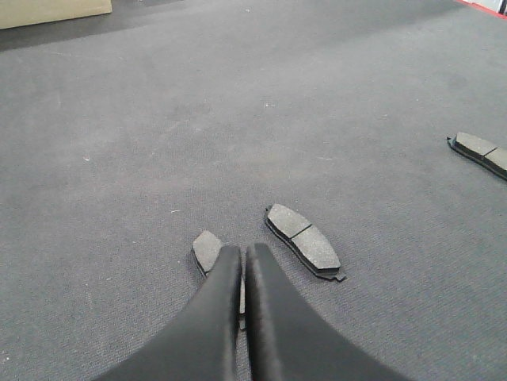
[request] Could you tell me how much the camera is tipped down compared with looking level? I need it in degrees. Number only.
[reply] 45
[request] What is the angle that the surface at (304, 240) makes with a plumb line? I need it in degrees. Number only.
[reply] 89
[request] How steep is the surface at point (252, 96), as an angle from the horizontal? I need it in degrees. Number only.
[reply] 0
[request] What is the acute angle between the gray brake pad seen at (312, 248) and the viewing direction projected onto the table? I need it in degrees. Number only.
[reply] 35
